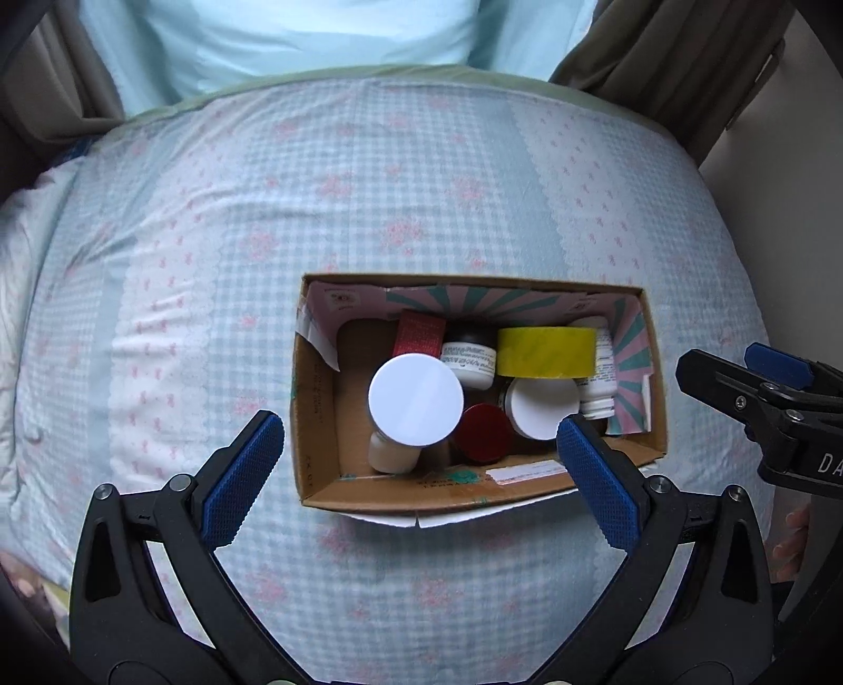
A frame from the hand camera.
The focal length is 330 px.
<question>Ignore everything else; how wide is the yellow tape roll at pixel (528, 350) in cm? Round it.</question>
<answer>4 cm</answer>
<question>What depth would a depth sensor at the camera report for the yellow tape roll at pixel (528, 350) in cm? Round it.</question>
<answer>25 cm</answer>
